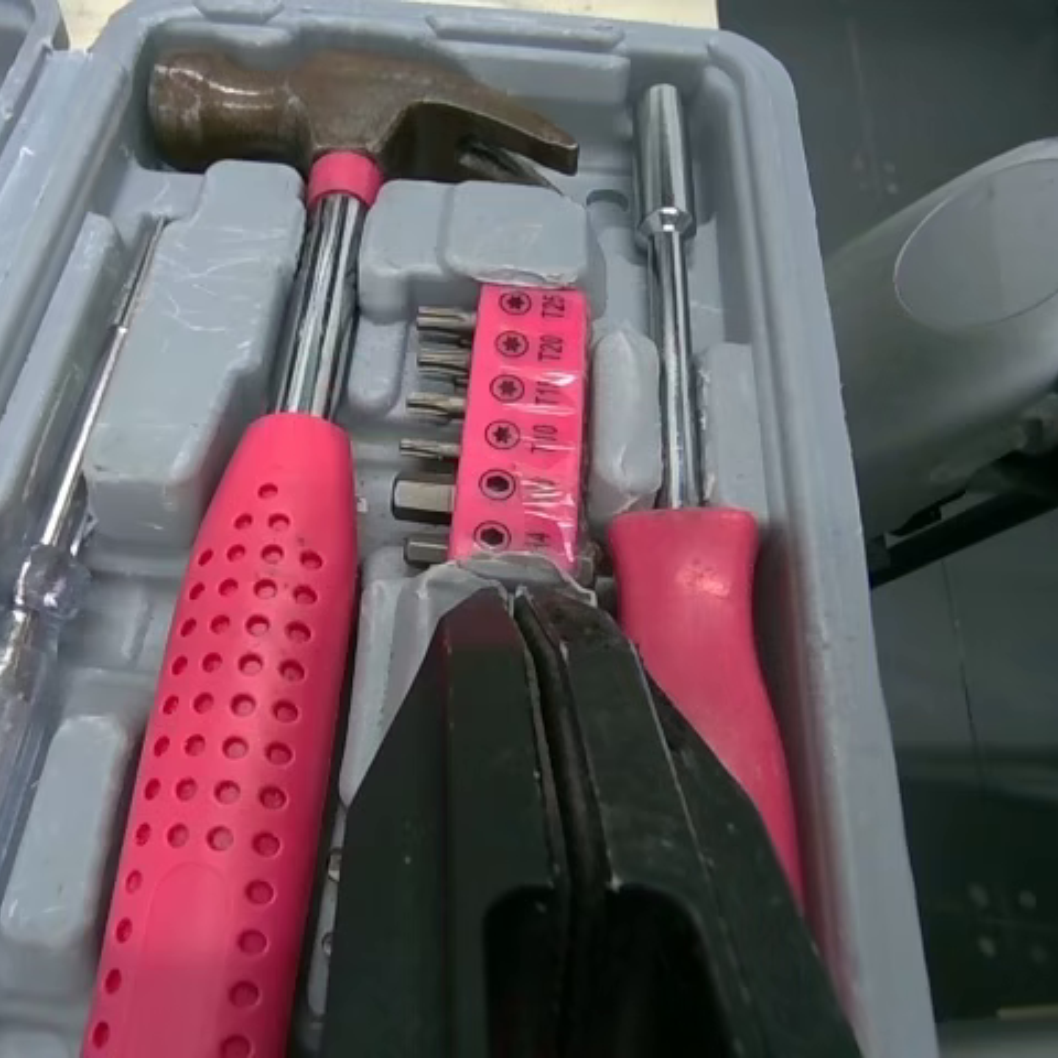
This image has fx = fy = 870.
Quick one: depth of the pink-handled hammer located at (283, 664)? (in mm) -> 99 millimetres.
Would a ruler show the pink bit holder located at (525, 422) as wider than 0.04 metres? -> No.
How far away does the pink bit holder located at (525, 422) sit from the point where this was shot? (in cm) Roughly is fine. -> 12 centimetres.
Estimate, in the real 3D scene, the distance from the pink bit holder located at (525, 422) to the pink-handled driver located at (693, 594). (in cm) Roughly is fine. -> 3 centimetres.
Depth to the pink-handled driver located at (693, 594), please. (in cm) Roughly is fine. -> 10 centimetres.
